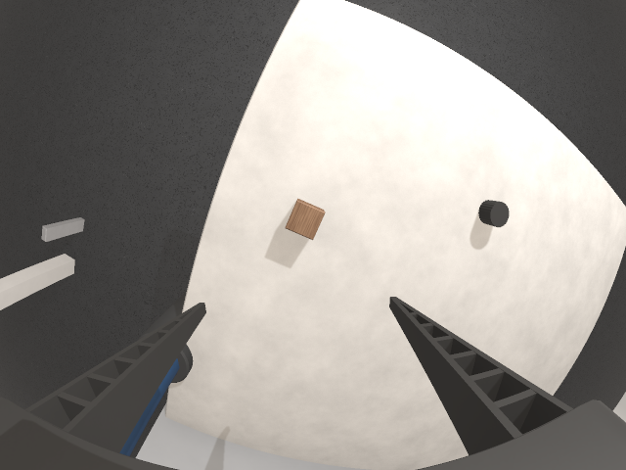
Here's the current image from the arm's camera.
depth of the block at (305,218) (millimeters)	296
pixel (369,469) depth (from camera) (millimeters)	425
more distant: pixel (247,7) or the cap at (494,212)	pixel (247,7)
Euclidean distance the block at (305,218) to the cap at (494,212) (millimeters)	236
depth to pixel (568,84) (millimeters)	987
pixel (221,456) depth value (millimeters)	361
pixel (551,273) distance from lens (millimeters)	355
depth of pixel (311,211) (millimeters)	295
